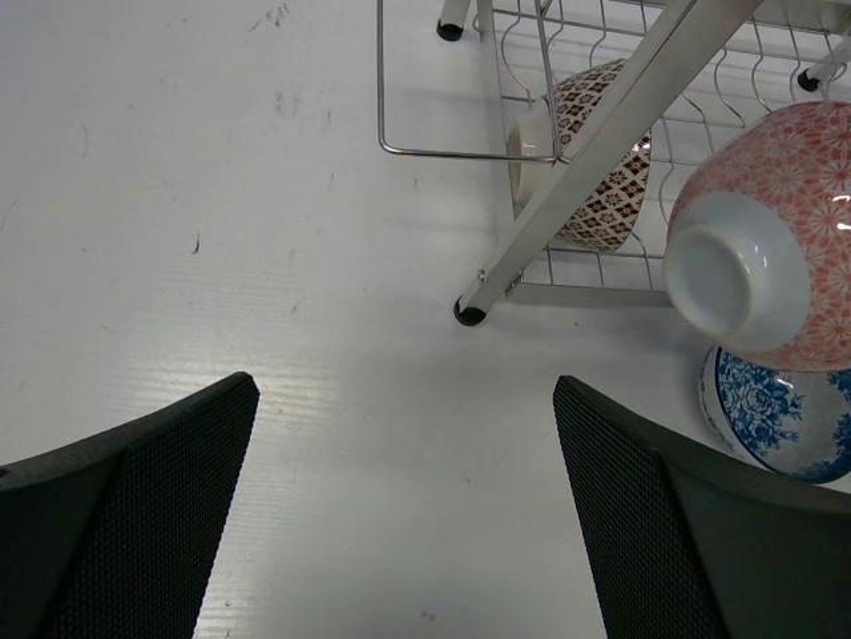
How far do I shift left or right to line up with the blue-white bowl at (x=781, y=420)? Use inches. Digits only. Count right as positive. 11
Is 3 inches more than the distance from the fingertips to the red patterned bowl at (x=758, y=256)? No
What's the camera's distance to the blue-white bowl at (x=781, y=420)? Use inches. Digits only. 15
